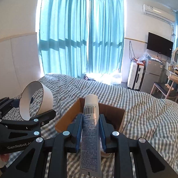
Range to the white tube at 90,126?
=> Approx. 99 mm.
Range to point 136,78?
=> Approx. 1714 mm.
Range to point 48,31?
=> Approx. 935 mm.
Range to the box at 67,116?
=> Approx. 351 mm.
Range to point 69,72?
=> Approx. 1669 mm.
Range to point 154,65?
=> Approx. 1455 mm.
